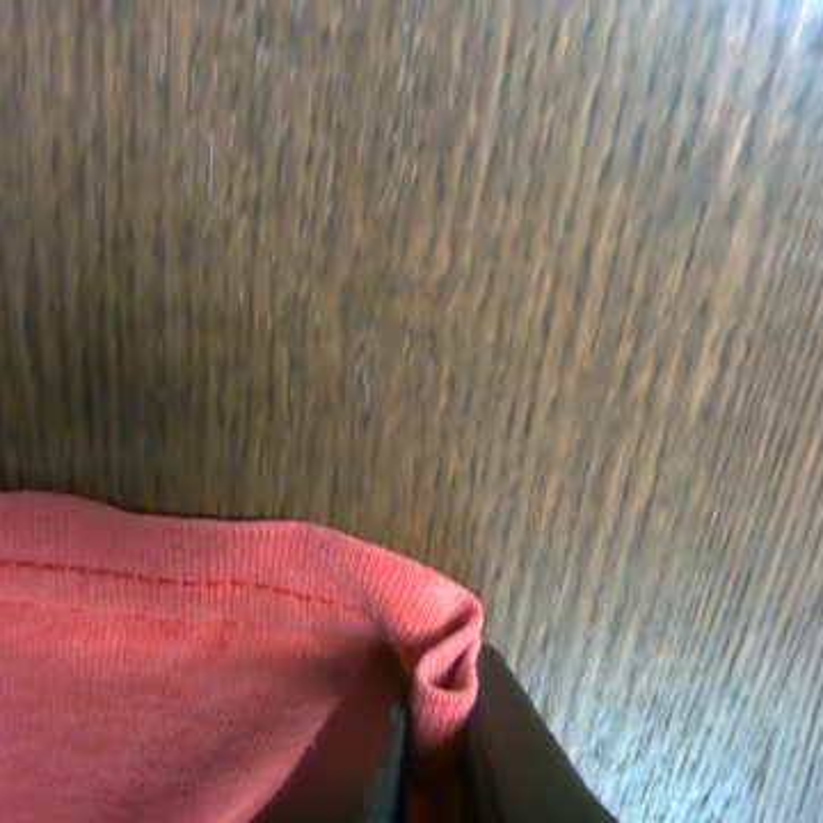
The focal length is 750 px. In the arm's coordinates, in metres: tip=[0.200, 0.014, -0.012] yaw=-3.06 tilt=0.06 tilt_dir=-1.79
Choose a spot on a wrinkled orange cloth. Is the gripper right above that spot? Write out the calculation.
Wrinkled orange cloth: pixel (21, 654)
Going straight down, the gripper lands at: (428, 681)
Gap right in the image: about -0.050 m
Gap up in the image: about 0.006 m
Image right, in the arm's axes = (cos(yaw), sin(yaw)) = (cos(-3.06), sin(-3.06)) = (-0.997, -0.082)
Image up, in the arm's axes = (-sin(yaw), cos(yaw)) = (0.082, -0.997)
Move = gap right * image right + gap up * image up = -0.050 * (-0.997, -0.082) + 0.006 * (0.082, -0.997) = (0.050, -0.002) m
New position = tip + move = (0.200, 0.014) + (0.050, -0.002) = (0.250, 0.012) m
Length of the move = sqrt(0.050^2 + (-0.002)^2) = 0.050 m
Lined up (within 0.02 m)? 0.050 >= 0.02, so no
